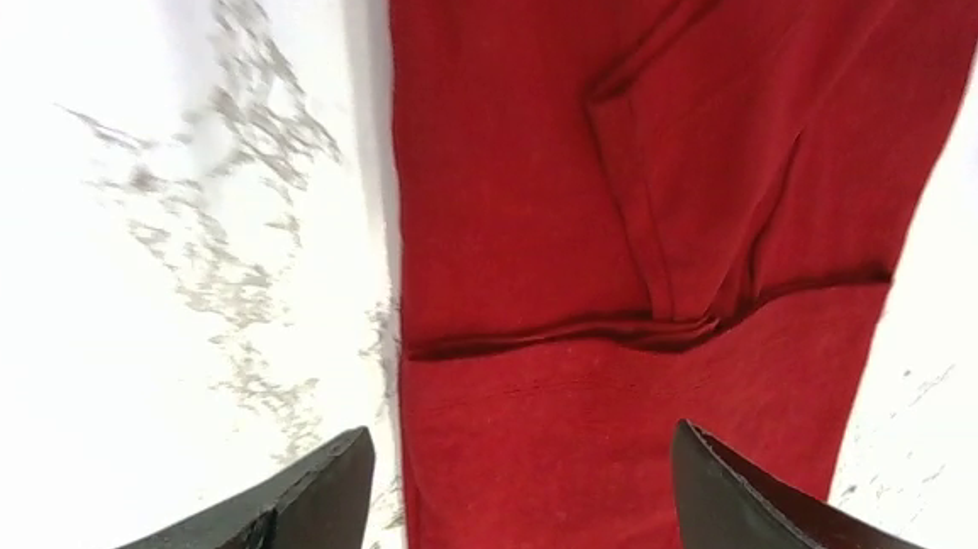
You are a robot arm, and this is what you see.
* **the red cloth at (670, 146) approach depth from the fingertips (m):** 0.107
